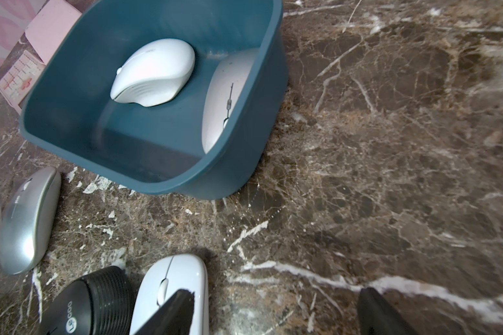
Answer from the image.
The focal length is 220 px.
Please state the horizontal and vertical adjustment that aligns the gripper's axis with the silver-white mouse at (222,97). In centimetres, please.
4.2 cm left and 6.3 cm up
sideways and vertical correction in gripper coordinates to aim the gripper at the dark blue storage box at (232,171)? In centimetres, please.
2.8 cm left and 2.6 cm up
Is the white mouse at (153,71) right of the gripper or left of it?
left
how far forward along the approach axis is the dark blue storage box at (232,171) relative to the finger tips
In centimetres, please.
7.0 cm
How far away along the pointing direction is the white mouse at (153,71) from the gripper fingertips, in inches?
7.2 in
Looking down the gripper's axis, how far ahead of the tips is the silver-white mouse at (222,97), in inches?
5.0 in
